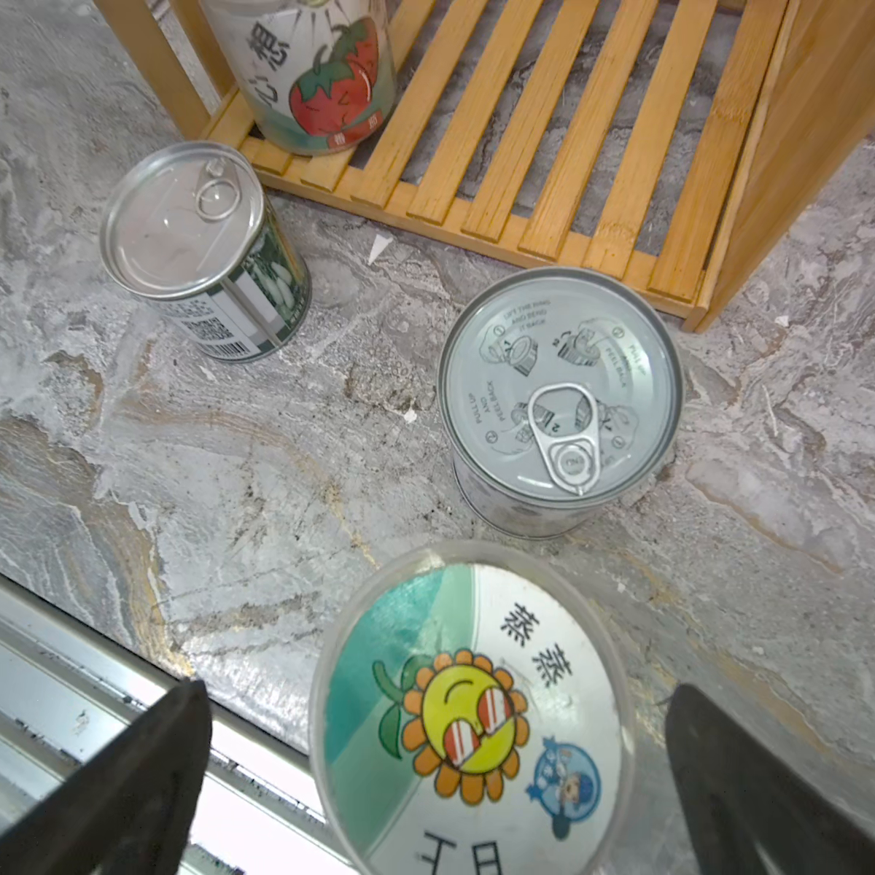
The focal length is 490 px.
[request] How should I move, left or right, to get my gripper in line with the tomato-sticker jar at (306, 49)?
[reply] left
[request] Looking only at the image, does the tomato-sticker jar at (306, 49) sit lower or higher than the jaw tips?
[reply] higher
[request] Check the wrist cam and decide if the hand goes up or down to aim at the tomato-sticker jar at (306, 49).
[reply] up
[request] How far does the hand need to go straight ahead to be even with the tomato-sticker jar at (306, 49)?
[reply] approximately 20.0 cm
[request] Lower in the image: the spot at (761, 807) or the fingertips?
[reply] the spot at (761, 807)
